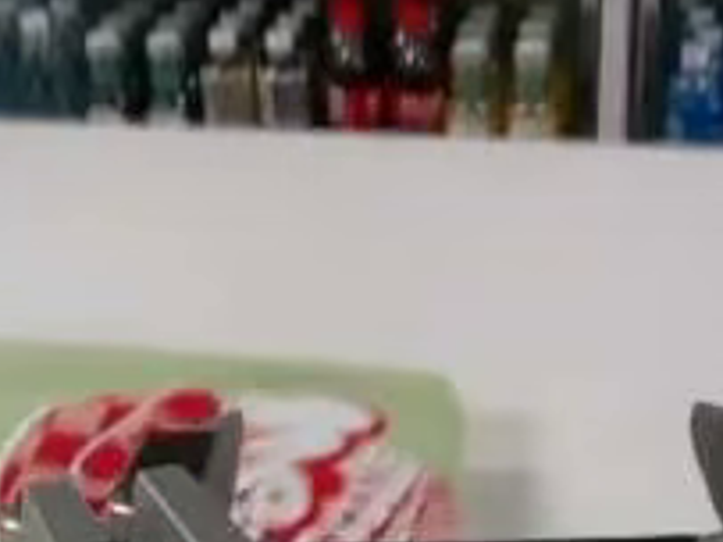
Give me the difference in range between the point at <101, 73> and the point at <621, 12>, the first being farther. Roughly 29.4 cm.
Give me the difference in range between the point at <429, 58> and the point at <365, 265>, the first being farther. Roughly 89.8 cm.
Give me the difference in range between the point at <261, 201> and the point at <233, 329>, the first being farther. Roughly 7.9 cm.
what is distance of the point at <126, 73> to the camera About 142.3 cm.
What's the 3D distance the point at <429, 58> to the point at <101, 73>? 38.9 cm
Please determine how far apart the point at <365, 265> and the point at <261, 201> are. Just about 6.9 cm.
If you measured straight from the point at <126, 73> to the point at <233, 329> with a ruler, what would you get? I'd say 108.1 cm.
